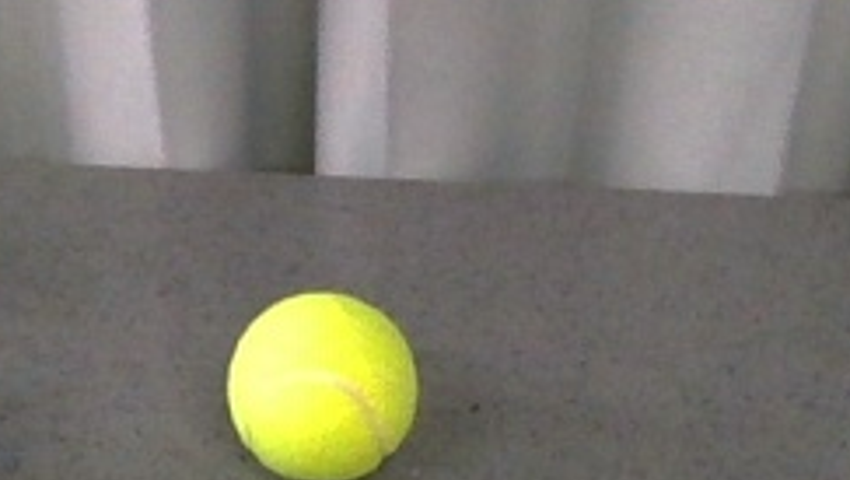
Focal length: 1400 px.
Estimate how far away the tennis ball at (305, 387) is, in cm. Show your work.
Actual size ~ 6.7 cm
Edges: (229, 387), (418, 387)
Apparent size = 418 - 229 = 189 px
Distance = focal length * actual size / apparent size = 1400 * 6.7 / 189 = 49.6 cm
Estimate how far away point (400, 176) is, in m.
0.711
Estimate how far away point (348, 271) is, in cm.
63.6
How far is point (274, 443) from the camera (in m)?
0.486
